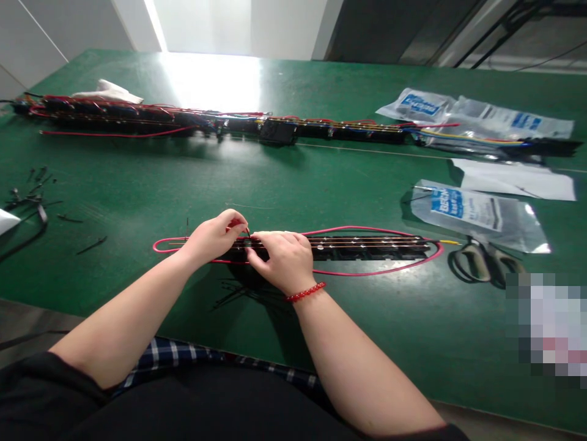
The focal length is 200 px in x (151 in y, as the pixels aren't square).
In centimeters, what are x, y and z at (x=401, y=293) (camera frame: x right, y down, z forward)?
(16.9, 16.1, 38.5)

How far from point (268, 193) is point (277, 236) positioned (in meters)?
0.172

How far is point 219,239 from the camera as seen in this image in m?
0.277

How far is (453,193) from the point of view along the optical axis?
48.5 centimetres

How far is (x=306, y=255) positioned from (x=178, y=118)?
556 mm

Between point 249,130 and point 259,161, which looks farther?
point 249,130

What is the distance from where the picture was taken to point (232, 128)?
0.549m

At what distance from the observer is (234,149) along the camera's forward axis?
50.9 cm

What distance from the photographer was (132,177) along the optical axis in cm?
39.9

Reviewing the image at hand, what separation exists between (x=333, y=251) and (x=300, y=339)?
0.188 metres

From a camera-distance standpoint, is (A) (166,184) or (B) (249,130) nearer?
(A) (166,184)

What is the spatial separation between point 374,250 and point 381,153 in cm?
36.3

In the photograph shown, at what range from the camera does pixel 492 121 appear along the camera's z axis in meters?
0.683

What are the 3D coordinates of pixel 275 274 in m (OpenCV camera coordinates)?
(-0.029, 0.105, 0.292)

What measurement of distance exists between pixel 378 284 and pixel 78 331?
43.5 cm

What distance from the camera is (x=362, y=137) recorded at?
1.932 feet

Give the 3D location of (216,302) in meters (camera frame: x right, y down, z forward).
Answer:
(-0.126, 0.180, 0.303)

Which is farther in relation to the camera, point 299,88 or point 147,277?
point 299,88

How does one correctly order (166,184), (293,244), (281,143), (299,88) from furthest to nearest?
(299,88), (281,143), (166,184), (293,244)

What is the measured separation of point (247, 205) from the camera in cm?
41.6

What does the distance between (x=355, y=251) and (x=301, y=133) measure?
423 millimetres

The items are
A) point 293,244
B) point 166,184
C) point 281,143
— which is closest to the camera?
point 293,244

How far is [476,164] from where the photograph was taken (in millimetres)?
595
